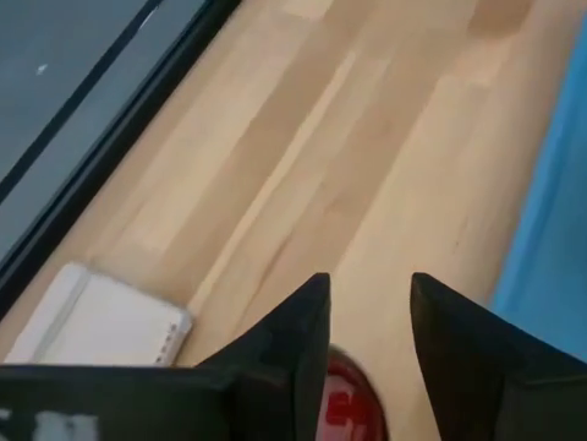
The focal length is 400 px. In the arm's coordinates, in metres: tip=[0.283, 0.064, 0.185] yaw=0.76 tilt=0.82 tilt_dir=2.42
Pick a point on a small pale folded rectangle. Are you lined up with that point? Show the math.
Small pale folded rectangle: pixel (97, 325)
Where the gripper would land, going straight down: (372, 373)
Error right in the image ≈ -0.224 m
Error up in the image ≈ 0.039 m
Image right, in the arm's axes = (cos(yaw), sin(yaw)) = (cos(0.76), sin(0.76)) = (0.725, 0.689)
Image up, in the arm's axes = (-sin(yaw), cos(yaw)) = (-0.689, 0.725)
Move = error right × image right + error up × image up = -0.224 × (0.725, 0.689) + 0.039 × (-0.689, 0.725) = (-0.189, -0.126) m
Goal = tip + move = (0.283, 0.064) + (-0.189, -0.126) = (0.094, -0.062) m
Distance to move = √((-0.189)² + (-0.126)²) = 0.227 m
Lined up (within 0.02 m)? 0.227 ≥ 0.02, so no
